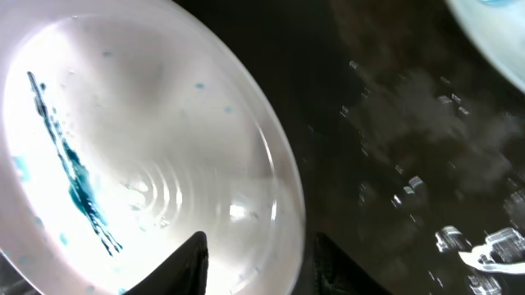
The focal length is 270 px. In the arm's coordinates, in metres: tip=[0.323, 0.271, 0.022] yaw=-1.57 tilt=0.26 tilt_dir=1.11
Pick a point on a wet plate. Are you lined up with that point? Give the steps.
Wet plate: at (156, 147)
Spot straight below the gripper: (274, 204)
Error right in the image ~ -0.058 m
Error up in the image ~ 0.022 m
Image right, in the arm's axes = (cos(yaw), sin(yaw)) = (cos(-1.57), sin(-1.57)) = (0.001, -1.000)
Image up, in the arm's axes = (-sin(yaw), cos(yaw)) = (1.000, 0.001)
Move = error right * image right + error up * image up = -0.058 * (0.001, -1.000) + 0.022 * (1.000, 0.001) = (0.022, 0.058) m
New position = tip + move = (0.323, 0.271) + (0.022, 0.058) = (0.345, 0.329) m
Length of the move = sqrt(0.022**2 + 0.058**2) = 0.062 m
Lined up (within 0.02 m)? 0.062 >= 0.02, so no
